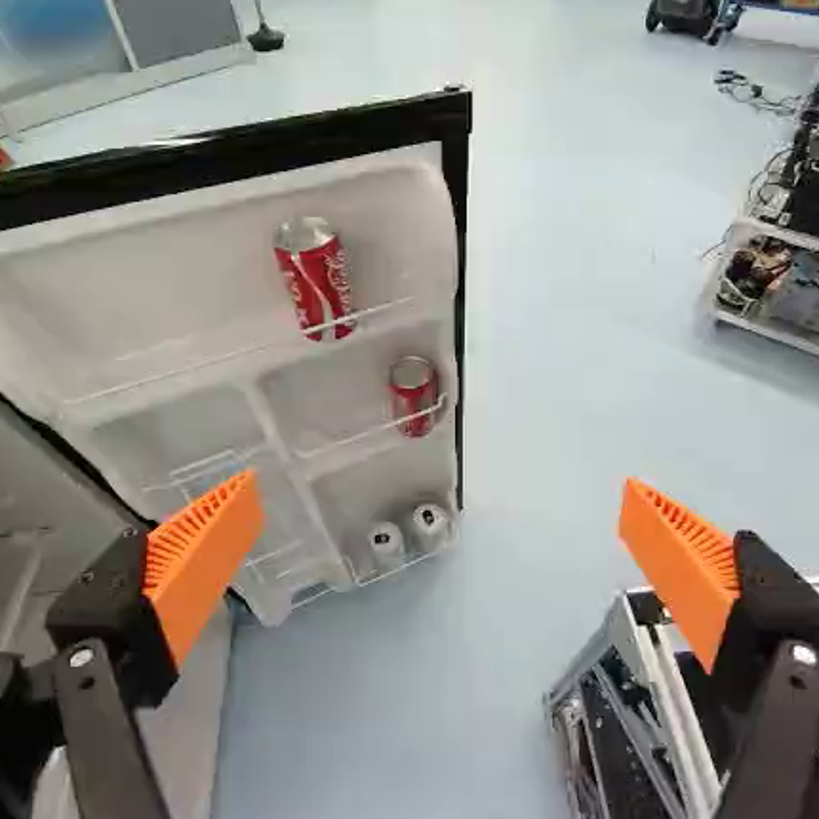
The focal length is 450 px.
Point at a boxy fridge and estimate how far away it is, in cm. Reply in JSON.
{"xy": [105, 284], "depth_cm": 37.2}
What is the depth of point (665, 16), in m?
3.597
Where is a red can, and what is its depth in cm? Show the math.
Location: (311, 259)
Endpoints: (298, 219), (340, 338)
Span in pixels = sqrt((340 - 298)^2 + (338 - 219)^2) = 126 px
Real span: about 11.5 cm
Distance from the camera = focal length * real span / span in pixels = 450 * 11.5 / 126 = 41.1 cm
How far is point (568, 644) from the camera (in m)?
0.798
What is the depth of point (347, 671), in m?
0.778
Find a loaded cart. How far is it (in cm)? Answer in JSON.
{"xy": [781, 720], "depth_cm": 9.0}
